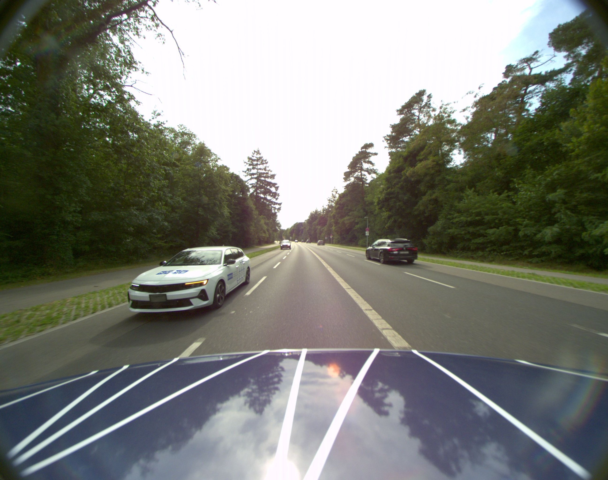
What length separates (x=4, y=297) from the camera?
6675mm

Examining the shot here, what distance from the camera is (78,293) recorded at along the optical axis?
7.19m

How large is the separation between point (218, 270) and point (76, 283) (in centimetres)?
797

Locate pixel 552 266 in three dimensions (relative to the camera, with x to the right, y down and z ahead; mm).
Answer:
(13838, 1327, 11955)

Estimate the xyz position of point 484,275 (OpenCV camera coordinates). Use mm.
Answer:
(7474, 1363, 8914)

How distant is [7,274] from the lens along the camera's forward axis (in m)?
9.43

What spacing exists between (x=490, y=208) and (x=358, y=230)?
35075 millimetres

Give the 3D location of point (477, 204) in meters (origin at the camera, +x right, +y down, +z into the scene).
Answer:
(12.67, -2.81, 15.68)

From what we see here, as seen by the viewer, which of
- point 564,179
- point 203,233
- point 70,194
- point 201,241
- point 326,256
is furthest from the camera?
point 203,233

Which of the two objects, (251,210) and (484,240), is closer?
(484,240)

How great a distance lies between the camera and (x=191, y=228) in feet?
67.0

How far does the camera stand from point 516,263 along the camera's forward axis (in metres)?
13.5

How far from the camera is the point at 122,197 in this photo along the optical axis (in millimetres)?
15327

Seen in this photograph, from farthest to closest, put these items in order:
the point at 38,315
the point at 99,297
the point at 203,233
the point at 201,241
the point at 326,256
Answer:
the point at 203,233
the point at 201,241
the point at 326,256
the point at 99,297
the point at 38,315

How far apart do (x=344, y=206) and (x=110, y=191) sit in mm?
52543

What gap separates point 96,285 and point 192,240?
47.6ft

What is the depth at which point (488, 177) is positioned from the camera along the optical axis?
63.8ft

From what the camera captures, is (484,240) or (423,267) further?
(484,240)

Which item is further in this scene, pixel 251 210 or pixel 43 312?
pixel 251 210

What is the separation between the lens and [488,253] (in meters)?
15.4

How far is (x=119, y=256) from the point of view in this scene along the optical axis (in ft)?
47.6

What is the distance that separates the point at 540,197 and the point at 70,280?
80.0 ft

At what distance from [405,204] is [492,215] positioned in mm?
12912
